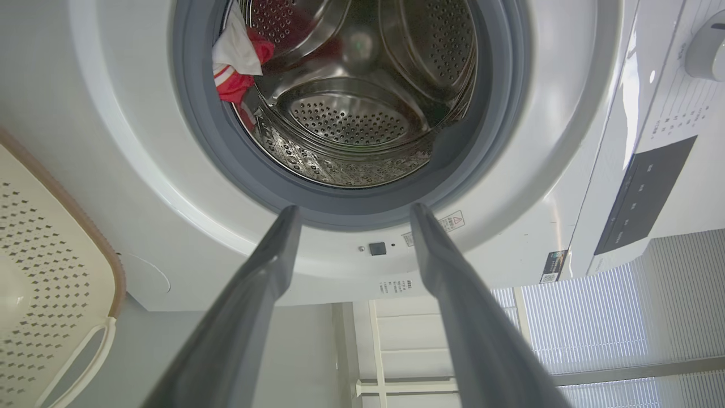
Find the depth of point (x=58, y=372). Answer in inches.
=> 11.2 inches.
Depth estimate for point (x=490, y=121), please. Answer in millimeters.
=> About 282 millimeters from the camera.
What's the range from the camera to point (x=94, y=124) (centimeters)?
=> Point (x=94, y=124) sits about 28.7 centimeters away.
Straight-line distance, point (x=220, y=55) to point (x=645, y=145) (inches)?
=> Looks like 19.0 inches.
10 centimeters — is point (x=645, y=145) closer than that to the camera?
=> no
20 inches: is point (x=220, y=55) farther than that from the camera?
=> no
